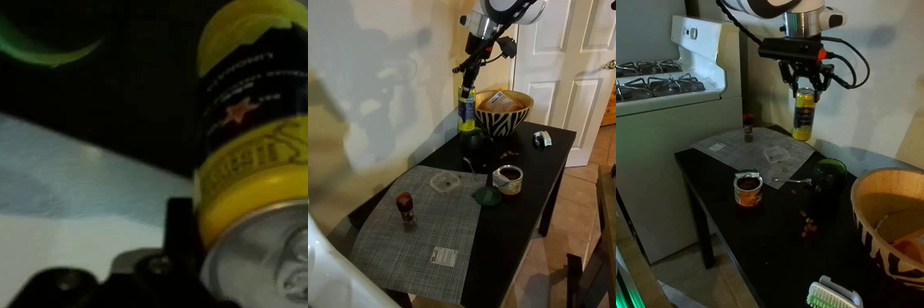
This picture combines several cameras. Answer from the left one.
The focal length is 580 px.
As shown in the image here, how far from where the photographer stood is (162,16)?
0.440 m

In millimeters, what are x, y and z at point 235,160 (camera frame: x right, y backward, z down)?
(21, -145, 2)

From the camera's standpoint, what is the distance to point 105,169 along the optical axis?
1.702ft

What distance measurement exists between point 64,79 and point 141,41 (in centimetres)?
7.3

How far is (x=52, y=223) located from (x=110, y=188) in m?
0.069

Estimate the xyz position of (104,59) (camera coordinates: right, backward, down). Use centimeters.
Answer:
(-3.8, -46.3, -7.4)

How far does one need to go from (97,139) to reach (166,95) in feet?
0.247

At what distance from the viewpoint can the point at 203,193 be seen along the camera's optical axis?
5.84 inches

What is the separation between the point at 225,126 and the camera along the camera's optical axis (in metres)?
0.157

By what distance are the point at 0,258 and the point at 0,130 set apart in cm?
14.4

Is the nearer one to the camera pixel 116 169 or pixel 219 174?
pixel 219 174

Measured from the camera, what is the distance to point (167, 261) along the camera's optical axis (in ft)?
0.403

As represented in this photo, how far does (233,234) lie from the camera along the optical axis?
0.445 feet

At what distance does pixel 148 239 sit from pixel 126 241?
21 millimetres

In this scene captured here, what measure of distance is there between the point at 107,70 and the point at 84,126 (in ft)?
0.191

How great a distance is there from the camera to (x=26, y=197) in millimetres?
536

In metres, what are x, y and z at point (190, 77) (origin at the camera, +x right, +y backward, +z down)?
(0.030, -0.468, -0.061)

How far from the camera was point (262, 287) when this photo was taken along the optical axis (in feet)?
0.474

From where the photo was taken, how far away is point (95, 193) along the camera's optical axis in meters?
0.530
